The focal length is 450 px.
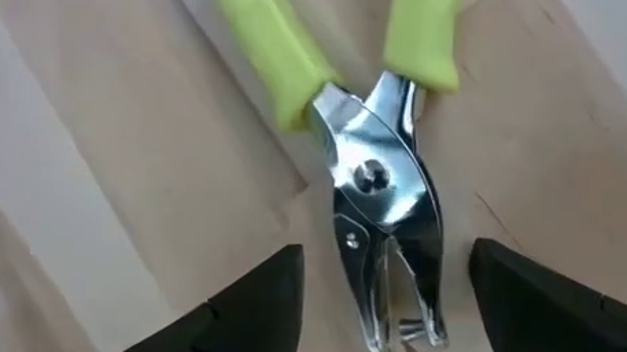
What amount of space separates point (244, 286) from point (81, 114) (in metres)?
0.076

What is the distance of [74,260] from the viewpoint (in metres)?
0.131

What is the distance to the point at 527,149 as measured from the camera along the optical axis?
0.089 metres

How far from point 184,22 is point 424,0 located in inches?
2.31

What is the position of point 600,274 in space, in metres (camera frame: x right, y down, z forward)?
(0.059, 0.020, 0.086)

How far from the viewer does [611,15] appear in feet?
0.269

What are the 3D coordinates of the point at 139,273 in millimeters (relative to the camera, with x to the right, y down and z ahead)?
(-47, 27, 125)

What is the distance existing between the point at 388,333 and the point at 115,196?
0.080 m

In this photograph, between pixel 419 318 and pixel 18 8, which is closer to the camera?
pixel 419 318

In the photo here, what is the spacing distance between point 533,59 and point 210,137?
7.6 cm

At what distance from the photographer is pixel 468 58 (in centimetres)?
9.1

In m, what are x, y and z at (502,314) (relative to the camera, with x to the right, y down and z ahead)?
(0.039, 0.028, 0.086)

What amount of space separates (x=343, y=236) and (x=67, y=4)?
95mm

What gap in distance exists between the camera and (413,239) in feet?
0.300

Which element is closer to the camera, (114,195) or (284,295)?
(284,295)

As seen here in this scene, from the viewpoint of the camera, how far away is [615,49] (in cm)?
8.2

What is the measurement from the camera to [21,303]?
0.457 feet

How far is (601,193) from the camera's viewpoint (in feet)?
0.278

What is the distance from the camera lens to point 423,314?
9.6cm

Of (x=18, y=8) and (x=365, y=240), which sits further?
(x=18, y=8)

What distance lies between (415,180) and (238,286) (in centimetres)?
4.0
